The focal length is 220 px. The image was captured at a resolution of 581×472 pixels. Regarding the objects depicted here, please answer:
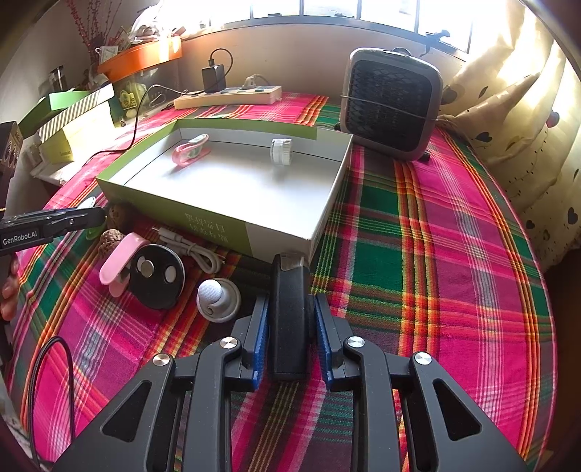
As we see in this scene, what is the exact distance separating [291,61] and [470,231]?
0.55 metres

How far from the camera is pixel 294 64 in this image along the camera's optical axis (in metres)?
0.43

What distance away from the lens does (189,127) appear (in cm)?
25.6

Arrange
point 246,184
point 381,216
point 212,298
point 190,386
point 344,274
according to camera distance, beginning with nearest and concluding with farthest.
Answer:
1. point 190,386
2. point 212,298
3. point 344,274
4. point 381,216
5. point 246,184

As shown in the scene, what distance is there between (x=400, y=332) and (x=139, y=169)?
1.035 ft

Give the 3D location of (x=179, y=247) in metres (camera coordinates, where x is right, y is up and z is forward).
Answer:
(-0.077, -0.002, 0.145)

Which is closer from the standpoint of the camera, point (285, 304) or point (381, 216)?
point (285, 304)

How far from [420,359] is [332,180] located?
173 mm

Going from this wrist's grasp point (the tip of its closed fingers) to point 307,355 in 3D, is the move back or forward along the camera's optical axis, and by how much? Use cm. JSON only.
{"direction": "back", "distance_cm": 4.0}

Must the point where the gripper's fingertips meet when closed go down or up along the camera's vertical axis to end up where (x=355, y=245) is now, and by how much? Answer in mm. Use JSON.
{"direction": "up", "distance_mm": 35}

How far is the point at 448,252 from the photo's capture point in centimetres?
15.3

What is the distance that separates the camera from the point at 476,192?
0.22 metres

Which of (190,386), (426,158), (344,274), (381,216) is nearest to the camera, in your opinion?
(190,386)

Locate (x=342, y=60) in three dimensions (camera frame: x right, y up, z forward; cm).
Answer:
(12.8, 43.4, 38.9)

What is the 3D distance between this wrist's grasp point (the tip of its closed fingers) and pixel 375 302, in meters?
0.05

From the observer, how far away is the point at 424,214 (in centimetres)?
18.3

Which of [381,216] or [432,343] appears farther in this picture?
[381,216]

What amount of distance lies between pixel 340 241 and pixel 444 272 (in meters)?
0.09

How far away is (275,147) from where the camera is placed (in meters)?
0.20

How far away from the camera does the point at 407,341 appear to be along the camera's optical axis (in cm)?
11.2

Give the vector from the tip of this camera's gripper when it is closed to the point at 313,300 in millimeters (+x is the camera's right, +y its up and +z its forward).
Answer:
(11, 8, -18)

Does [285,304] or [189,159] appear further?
[189,159]

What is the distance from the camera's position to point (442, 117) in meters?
0.34

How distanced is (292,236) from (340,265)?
49 millimetres

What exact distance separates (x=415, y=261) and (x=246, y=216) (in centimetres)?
13.5

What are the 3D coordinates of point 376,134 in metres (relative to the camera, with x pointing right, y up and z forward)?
(0.103, 0.129, 0.228)

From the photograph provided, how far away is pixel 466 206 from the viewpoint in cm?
19.3
